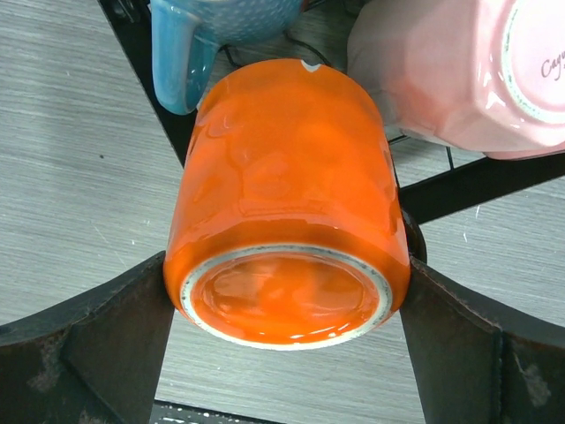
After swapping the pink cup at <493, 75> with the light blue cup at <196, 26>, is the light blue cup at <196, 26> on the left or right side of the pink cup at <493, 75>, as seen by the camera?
right
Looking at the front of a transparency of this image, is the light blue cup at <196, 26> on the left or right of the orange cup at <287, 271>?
left
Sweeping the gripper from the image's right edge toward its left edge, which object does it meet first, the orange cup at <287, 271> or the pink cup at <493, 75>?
the pink cup
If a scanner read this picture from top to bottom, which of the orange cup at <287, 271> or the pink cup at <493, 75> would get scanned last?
the orange cup
